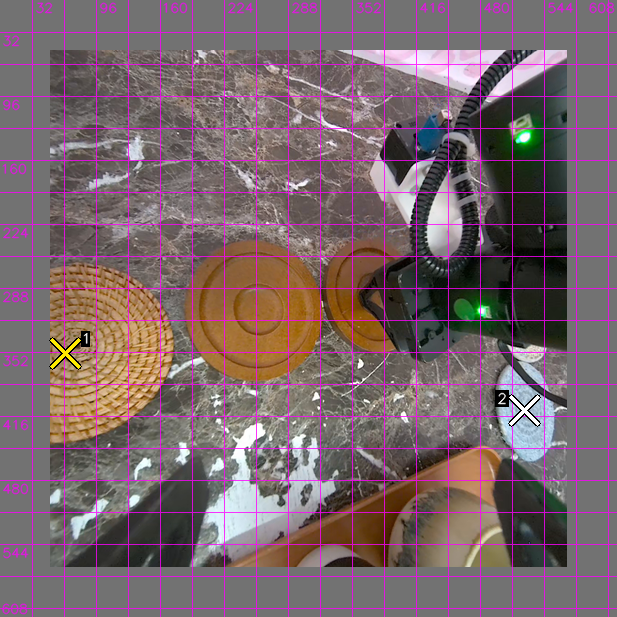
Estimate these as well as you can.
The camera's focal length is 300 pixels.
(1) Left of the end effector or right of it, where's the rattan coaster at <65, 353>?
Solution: left
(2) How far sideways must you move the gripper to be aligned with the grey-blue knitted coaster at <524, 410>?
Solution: right: 8.7 in
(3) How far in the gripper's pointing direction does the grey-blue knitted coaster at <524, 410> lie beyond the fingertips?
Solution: ~8.4 in
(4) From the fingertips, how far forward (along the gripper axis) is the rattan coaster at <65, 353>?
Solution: ~3.9 in
